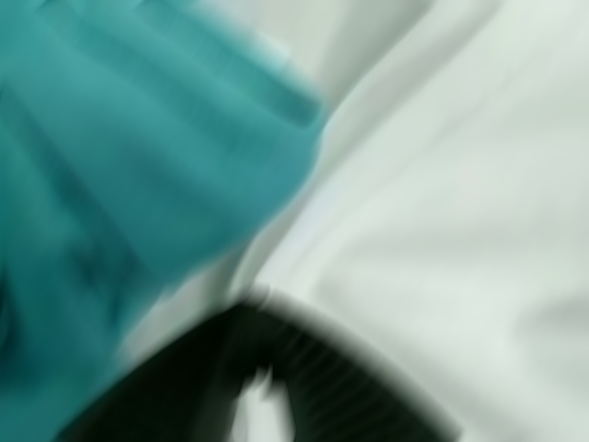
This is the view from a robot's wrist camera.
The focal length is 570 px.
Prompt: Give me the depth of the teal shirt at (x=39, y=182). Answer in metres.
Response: 0.101

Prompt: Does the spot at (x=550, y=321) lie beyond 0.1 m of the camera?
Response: Yes

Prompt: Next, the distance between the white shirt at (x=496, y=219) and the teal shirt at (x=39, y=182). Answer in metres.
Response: 0.107

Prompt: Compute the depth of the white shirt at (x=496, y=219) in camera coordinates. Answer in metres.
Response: 0.147

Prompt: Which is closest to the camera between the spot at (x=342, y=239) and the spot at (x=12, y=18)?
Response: spot at (x=12, y=18)

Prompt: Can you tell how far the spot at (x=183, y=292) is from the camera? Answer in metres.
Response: 0.154

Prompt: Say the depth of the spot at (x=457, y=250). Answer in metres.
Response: 0.149

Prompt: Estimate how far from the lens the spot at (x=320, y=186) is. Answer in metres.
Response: 0.137

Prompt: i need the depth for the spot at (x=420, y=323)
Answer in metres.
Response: 0.154

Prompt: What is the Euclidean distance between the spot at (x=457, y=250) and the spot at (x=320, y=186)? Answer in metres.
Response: 0.041

